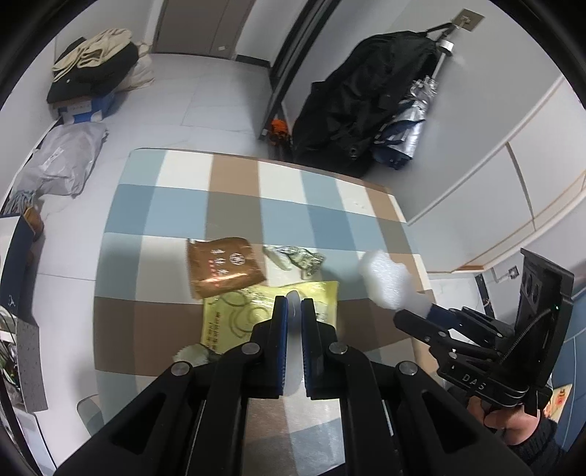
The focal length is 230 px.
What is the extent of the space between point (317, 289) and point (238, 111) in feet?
4.067

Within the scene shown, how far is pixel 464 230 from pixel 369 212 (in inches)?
16.80

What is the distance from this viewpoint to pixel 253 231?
237 millimetres

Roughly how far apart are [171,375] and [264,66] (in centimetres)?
248.3

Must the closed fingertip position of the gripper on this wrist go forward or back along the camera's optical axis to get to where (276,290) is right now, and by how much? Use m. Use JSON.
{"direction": "forward", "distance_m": 0.070}

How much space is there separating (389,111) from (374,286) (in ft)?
1.228

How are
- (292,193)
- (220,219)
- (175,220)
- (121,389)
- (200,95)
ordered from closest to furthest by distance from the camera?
(121,389) < (175,220) < (220,219) < (292,193) < (200,95)

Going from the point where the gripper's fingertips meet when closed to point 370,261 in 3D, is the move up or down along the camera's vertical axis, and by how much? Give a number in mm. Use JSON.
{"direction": "up", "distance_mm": 25}

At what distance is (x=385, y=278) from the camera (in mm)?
169

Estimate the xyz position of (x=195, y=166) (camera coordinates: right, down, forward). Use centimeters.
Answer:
(-11.7, -10.1, 24.4)

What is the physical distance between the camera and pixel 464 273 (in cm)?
116.7

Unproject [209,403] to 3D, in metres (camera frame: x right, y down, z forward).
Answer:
(-0.024, 0.045, 0.052)

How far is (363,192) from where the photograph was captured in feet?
1.173

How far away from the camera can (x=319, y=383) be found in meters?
0.066

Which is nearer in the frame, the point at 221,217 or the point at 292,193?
the point at 221,217

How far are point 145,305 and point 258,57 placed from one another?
8.021 ft

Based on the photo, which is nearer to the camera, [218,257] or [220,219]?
[218,257]

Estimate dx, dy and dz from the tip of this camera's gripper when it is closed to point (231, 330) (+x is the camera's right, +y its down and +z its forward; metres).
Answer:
(-0.051, 0.033, 0.046)

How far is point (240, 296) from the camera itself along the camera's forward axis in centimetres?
18.4

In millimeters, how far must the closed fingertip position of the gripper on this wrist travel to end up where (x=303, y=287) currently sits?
87

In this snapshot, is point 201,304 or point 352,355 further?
point 201,304

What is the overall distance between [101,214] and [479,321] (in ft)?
3.010

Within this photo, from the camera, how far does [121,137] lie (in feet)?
2.263

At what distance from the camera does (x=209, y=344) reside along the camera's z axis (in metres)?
0.164

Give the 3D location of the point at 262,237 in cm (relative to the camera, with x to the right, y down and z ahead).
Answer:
(-3.1, -1.3, 23.8)

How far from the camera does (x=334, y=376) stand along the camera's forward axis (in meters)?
0.069

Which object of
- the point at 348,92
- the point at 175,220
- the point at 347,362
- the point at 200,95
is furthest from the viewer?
the point at 200,95
